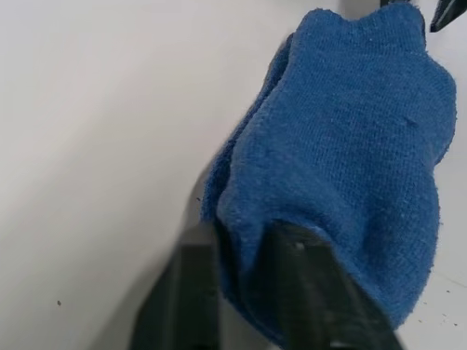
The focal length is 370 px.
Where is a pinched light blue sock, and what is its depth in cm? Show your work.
Pixel: (338, 145)
Edge pixels: (219, 154), (435, 188)
Apparent size = √((435 - 219)² + (188 - 154)²) = 219 px
True size ≈ 6.5 cm
Distance from the camera = focal length × true size / apparent size = 370 × 6.5 / 219 = 11.0 cm
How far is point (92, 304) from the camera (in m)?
0.10
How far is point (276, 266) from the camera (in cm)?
7.7
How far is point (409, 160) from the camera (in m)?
0.11
